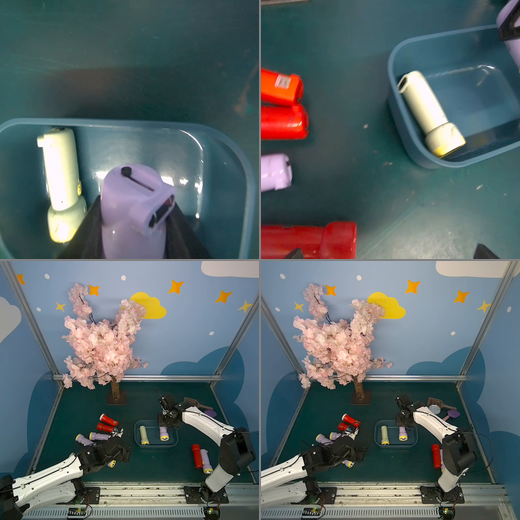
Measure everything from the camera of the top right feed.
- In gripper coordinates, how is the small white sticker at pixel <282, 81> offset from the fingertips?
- 12.9cm to the left, 6.4cm up, 15.9cm forward
